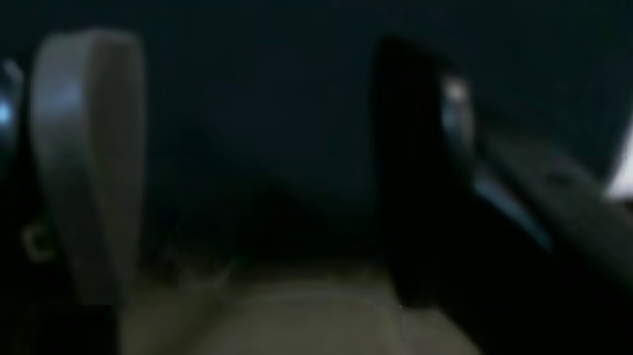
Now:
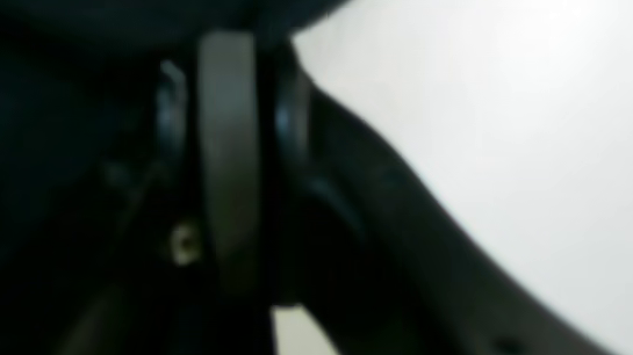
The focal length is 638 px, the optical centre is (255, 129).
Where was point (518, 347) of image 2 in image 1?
on the gripper
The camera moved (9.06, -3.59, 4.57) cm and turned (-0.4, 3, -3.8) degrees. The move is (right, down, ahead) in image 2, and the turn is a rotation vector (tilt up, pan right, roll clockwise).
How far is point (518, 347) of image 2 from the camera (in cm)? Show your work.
Same point in image 1: it moves with the camera, so can't triangulate
Estimated depth ≈ 5.7 cm
